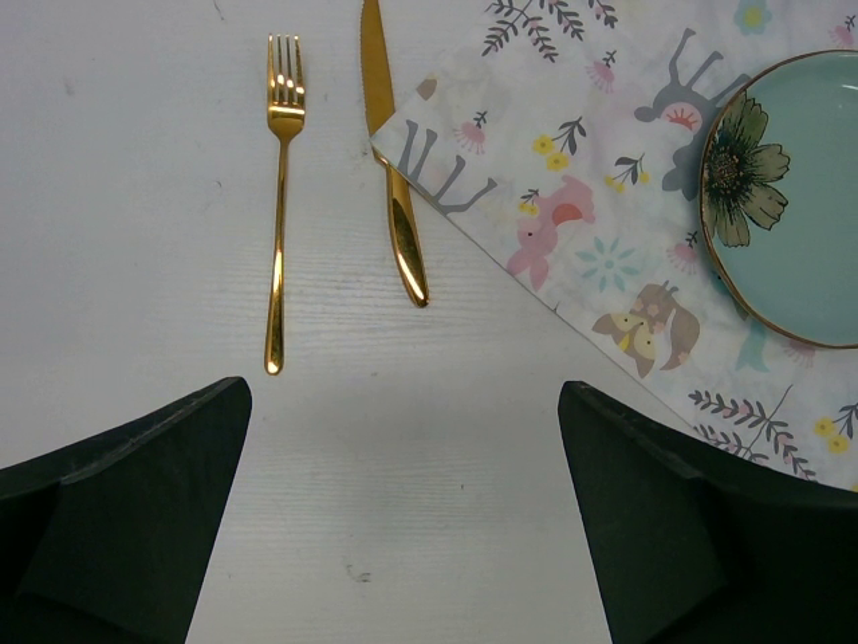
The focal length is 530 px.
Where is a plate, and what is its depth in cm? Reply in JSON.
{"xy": [790, 201], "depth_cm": 35.3}
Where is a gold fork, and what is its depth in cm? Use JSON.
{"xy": [280, 201], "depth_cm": 33.5}
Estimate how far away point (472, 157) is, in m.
0.345
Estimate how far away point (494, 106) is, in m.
0.347
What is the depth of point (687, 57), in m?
0.355
